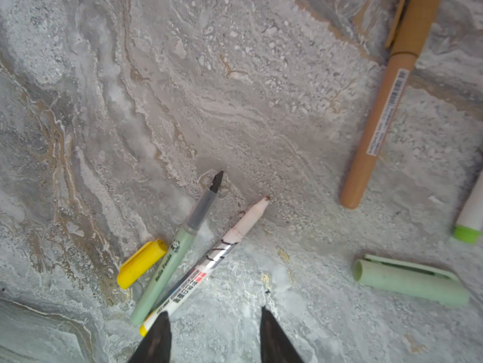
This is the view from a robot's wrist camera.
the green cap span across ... 1.8cm
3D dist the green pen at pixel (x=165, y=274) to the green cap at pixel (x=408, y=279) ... 14.9cm
